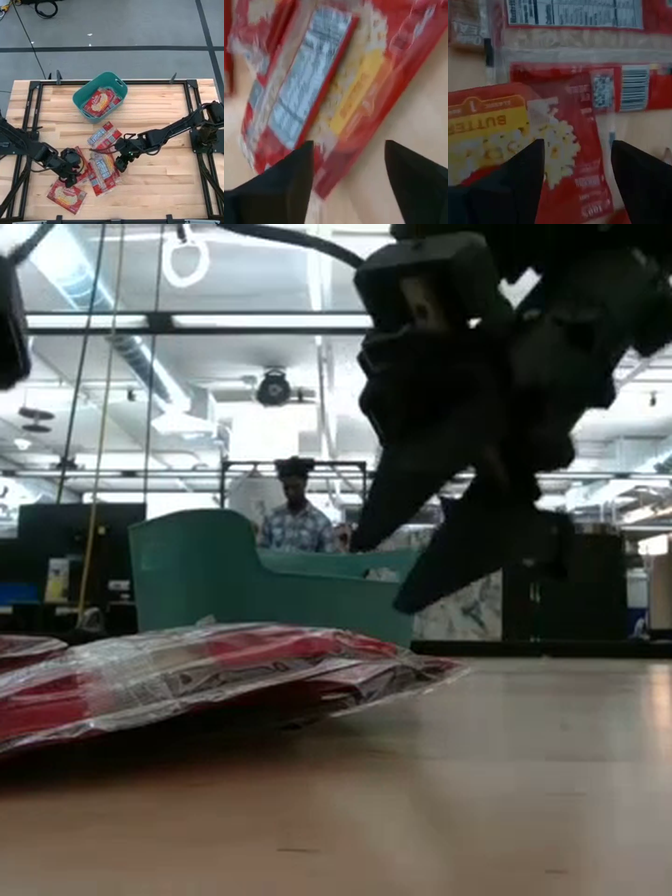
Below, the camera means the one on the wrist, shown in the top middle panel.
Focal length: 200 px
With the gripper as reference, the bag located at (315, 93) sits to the left.
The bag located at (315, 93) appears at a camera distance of 5.9 inches.
